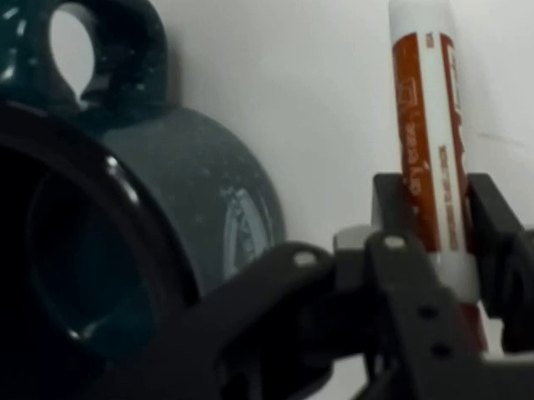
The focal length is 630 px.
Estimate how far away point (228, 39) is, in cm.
20.6
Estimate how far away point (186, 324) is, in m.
0.101
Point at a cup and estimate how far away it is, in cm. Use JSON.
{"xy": [192, 171], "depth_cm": 14.9}
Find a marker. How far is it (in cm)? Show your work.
Position in the image: (428, 111)
Opposite edges: (402, 172), (463, 166)
Apparent size = √((463 - 402)² + (172 - 166)²) = 61 px
True size ≈ 1.6 cm
Depth = focal length · true size / apparent size = 630 · 1.6 / 61 = 16.5 cm
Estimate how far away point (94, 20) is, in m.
0.169
